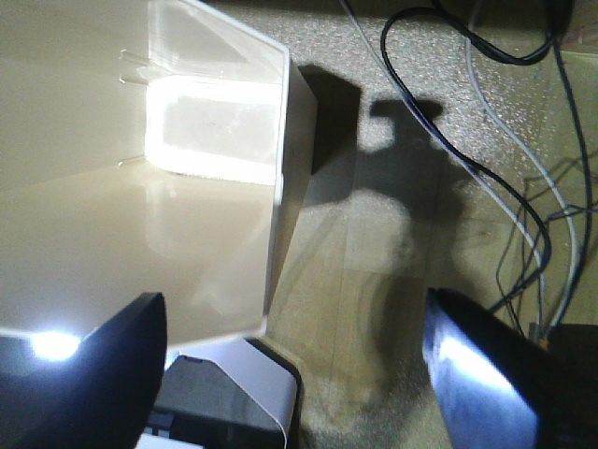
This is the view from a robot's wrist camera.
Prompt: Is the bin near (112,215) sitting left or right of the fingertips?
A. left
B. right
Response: A

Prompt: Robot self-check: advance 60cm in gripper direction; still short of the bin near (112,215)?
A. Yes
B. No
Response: B

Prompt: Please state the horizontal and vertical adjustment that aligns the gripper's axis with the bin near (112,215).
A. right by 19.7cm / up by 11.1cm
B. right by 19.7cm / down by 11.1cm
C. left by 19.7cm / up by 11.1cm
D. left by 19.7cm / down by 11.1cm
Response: D

